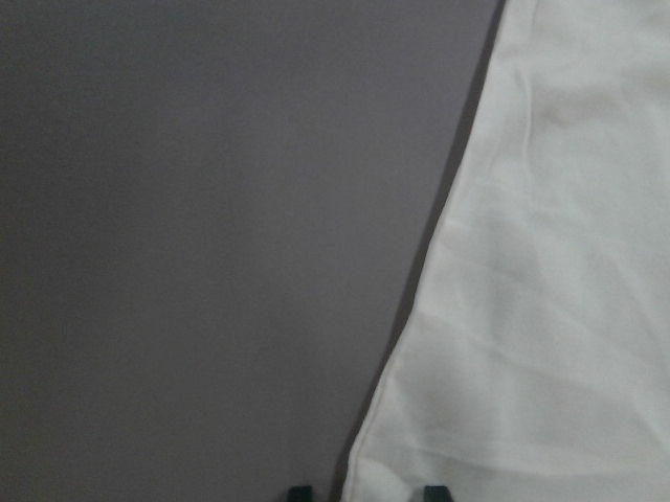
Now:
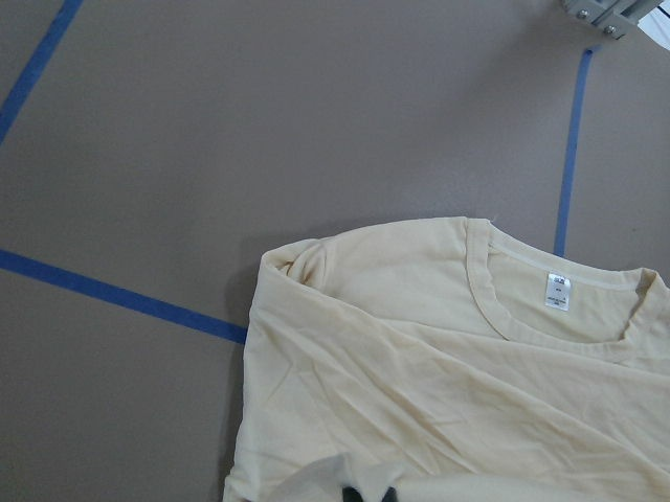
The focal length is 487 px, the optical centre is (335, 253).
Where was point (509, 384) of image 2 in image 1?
out of view
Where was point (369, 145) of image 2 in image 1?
out of view
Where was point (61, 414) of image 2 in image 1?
out of view
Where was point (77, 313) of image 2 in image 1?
out of view
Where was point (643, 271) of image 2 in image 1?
out of view
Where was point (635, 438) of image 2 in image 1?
out of view
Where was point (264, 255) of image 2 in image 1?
out of view
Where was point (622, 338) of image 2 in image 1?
out of view
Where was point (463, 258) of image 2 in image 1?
out of view
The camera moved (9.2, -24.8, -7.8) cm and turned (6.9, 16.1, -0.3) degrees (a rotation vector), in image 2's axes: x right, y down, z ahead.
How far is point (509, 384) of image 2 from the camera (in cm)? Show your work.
Same point in image 1: out of view, so can't triangulate
Depth by eye ≈ 34.9 cm
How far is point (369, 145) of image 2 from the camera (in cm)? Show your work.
Same point in image 1: out of view, so can't triangulate
Depth by eye ≈ 36.4 cm
